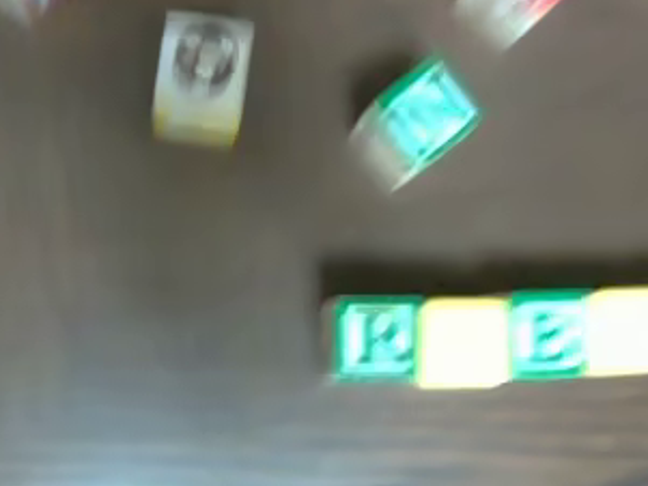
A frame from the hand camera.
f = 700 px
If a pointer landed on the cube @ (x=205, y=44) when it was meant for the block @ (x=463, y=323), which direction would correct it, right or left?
right
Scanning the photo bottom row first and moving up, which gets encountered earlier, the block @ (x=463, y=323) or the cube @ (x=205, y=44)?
the block
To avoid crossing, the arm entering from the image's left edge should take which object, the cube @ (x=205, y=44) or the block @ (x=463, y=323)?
the cube
